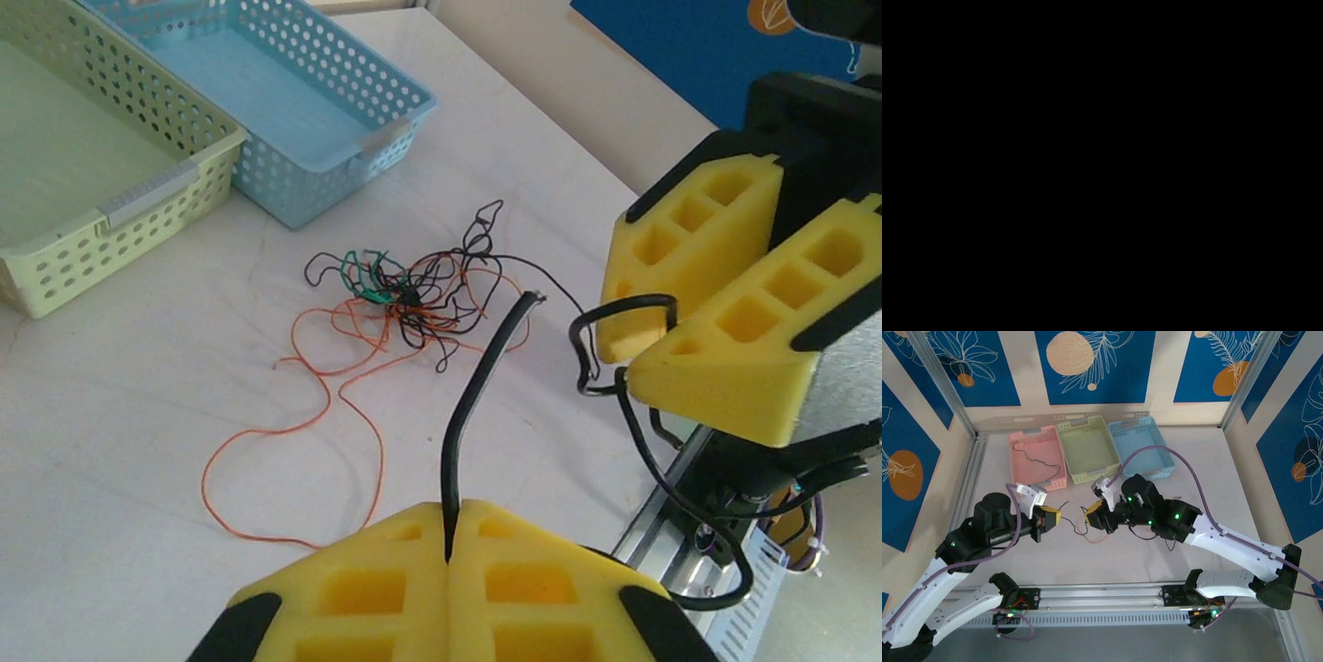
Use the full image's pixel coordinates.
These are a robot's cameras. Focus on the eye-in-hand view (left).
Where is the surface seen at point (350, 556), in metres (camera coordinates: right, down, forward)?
(-0.012, 0.031, 0.073)

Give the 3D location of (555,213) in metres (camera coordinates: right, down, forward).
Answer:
(0.140, -0.145, 0.671)

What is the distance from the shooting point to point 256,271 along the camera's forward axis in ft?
1.530

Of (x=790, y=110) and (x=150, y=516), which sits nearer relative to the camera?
(x=790, y=110)

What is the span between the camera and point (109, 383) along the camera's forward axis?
37.0 cm

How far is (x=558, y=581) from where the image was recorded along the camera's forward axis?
0.070 meters

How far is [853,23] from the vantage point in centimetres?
13.0

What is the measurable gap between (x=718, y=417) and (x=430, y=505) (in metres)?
0.079

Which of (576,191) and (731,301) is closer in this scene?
(731,301)

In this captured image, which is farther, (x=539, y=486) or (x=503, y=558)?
(x=539, y=486)

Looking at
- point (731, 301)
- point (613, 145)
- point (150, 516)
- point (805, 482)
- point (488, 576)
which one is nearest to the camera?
point (488, 576)

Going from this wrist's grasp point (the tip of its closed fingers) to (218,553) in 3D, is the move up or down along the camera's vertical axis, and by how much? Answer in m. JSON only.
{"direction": "down", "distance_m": 0.105}

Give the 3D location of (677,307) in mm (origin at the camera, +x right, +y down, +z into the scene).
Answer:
(60, -6, 138)

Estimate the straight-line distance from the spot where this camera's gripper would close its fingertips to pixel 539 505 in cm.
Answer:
36.7

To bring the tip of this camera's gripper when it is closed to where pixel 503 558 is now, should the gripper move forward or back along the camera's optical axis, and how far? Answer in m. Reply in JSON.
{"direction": "back", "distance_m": 0.022}

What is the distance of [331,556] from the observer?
0.240ft

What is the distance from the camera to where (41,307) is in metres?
0.370

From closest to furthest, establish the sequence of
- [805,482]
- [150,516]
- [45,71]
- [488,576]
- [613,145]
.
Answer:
[488,576] → [150,516] → [805,482] → [45,71] → [613,145]

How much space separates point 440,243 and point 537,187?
19.4 cm

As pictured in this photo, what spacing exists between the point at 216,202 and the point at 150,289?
0.348ft

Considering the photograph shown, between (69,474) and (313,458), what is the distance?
0.150 meters

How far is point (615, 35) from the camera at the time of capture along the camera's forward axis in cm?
72.5

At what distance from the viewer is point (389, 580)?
0.072 meters

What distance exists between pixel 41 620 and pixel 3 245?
26.3cm

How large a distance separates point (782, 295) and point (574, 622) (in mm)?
99

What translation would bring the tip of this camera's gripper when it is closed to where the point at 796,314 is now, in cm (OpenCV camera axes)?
(7.4, -3.8, 2.1)

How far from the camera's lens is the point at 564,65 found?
2.583ft
